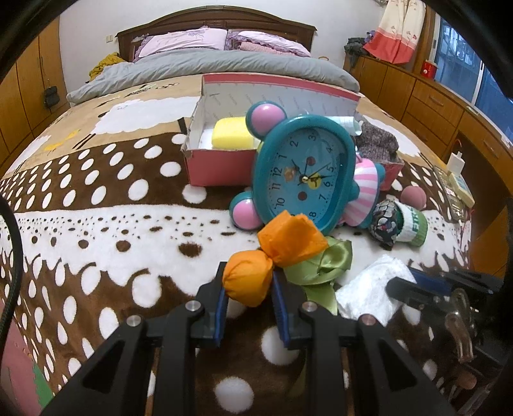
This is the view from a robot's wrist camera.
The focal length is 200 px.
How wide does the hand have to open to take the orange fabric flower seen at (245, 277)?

2.5cm

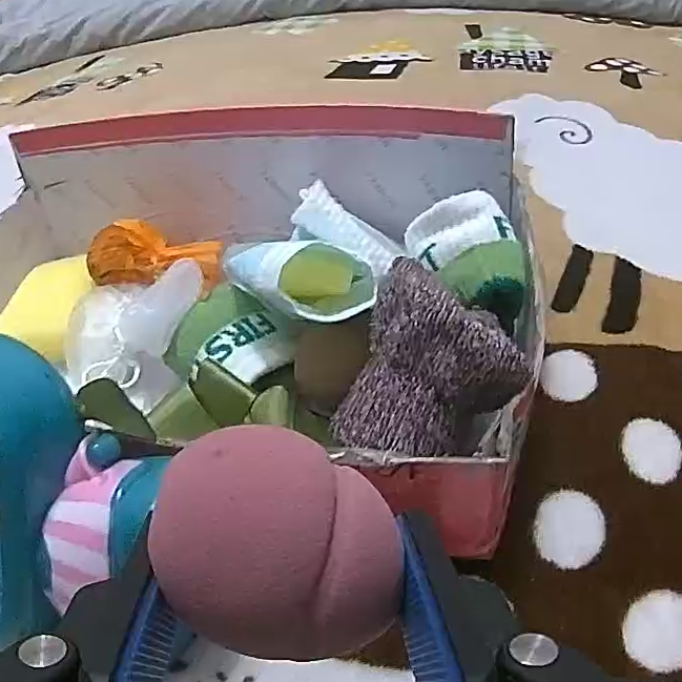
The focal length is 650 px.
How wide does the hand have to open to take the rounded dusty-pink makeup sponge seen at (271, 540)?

4.0cm

